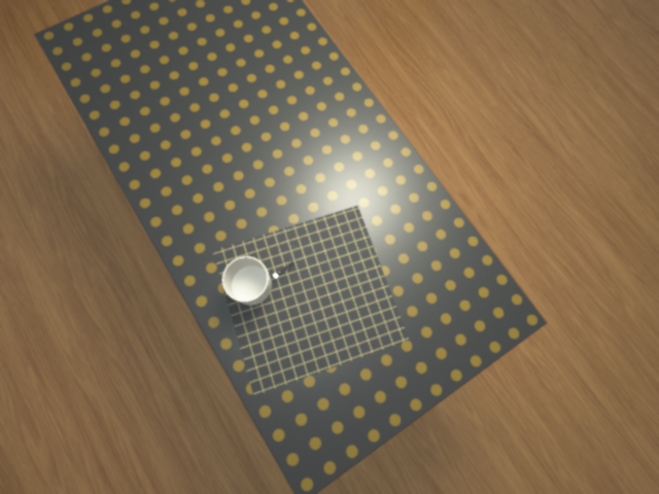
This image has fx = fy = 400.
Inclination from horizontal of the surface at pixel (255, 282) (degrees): 0 degrees
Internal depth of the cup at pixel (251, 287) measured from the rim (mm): 67 mm
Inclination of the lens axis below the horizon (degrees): 75 degrees
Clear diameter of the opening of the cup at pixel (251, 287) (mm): 75 mm
